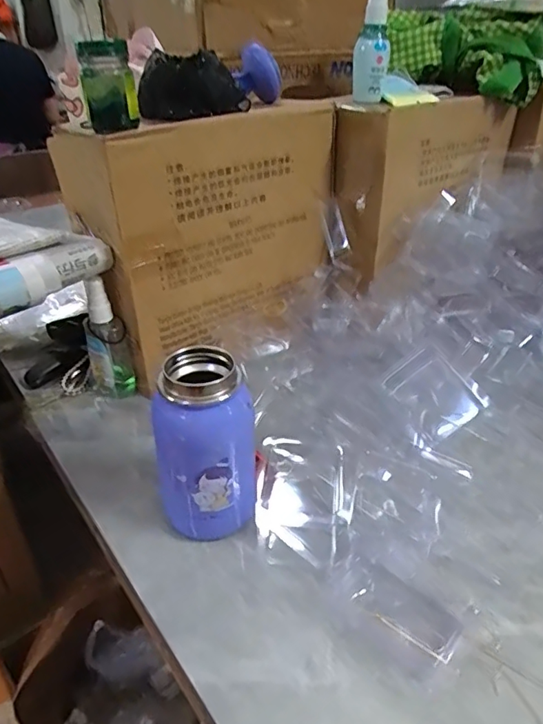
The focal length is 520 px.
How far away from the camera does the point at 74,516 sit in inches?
33.49

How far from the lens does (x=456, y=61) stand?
66.4 centimetres

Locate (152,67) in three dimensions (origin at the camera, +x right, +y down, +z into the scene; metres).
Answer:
(-0.120, -0.297, 0.522)

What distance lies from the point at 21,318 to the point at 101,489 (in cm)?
30.1

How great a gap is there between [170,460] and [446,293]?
1.265ft

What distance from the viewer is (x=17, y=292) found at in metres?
0.44

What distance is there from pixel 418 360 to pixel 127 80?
0.36 metres

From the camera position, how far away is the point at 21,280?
17.32 inches

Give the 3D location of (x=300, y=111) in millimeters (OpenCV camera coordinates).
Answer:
(31, -272, 560)

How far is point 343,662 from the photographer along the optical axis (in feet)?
1.07

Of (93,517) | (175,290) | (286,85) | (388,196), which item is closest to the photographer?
(93,517)

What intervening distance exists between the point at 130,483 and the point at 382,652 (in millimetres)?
250

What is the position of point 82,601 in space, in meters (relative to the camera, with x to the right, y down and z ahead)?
(-0.228, 0.289, 0.623)

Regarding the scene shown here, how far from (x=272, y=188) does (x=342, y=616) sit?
0.43 m

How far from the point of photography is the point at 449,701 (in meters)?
0.31

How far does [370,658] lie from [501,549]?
0.464 feet

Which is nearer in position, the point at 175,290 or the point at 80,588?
the point at 175,290

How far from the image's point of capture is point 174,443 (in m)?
0.36

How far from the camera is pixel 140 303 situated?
51.7 centimetres

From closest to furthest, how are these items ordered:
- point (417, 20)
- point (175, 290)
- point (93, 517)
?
1. point (93, 517)
2. point (175, 290)
3. point (417, 20)

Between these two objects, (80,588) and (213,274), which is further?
(80,588)

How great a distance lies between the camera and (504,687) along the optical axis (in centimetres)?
31.4

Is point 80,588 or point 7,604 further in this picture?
point 7,604
